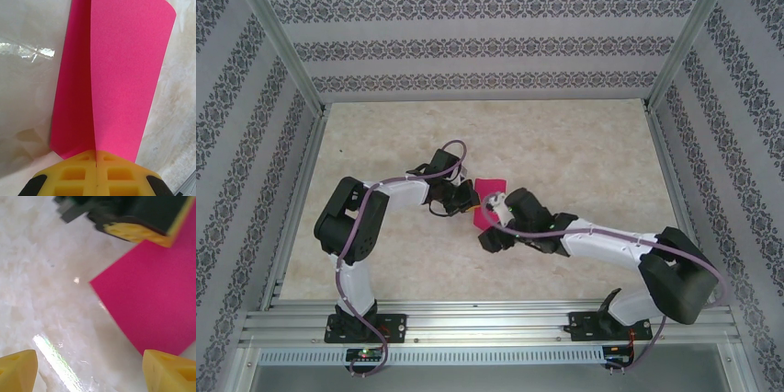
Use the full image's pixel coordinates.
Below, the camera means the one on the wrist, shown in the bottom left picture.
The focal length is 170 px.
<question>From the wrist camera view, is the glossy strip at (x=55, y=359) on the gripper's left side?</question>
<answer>yes</answer>
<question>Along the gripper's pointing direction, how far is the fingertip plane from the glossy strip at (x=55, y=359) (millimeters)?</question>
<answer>59</answer>
